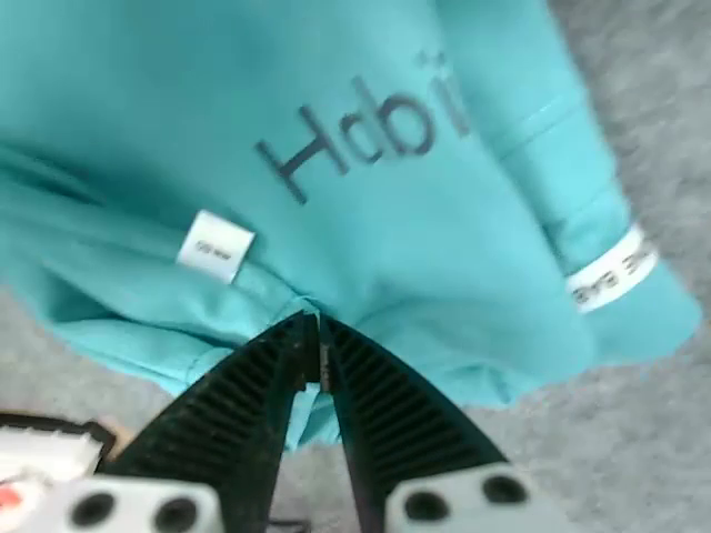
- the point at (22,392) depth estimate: 21.8 centimetres
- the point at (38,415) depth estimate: 22.8 centimetres
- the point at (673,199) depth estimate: 13.4 centimetres
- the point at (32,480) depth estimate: 23.1 centimetres
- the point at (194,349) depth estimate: 15.6 centimetres
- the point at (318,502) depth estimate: 23.7 centimetres
